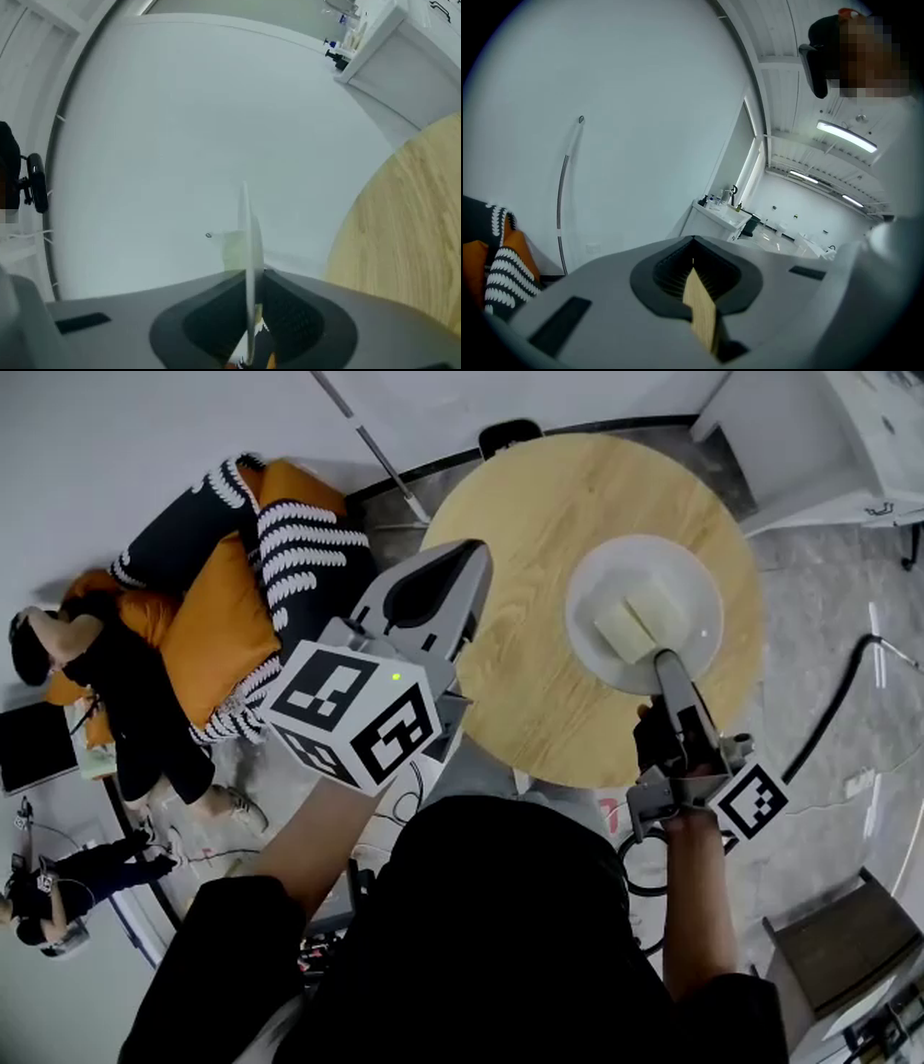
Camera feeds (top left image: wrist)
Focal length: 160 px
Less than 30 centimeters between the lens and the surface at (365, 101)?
no

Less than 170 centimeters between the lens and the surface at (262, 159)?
yes

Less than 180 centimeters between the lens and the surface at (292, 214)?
yes

